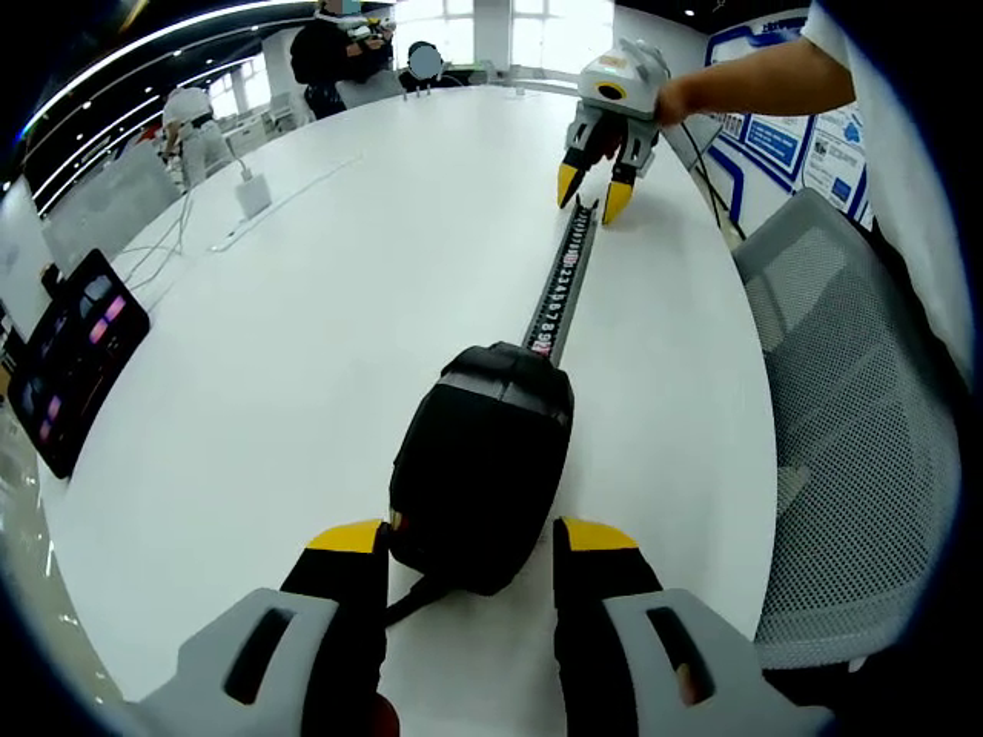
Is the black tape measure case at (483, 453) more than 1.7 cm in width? Yep
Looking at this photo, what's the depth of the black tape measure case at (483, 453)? 7.6 cm
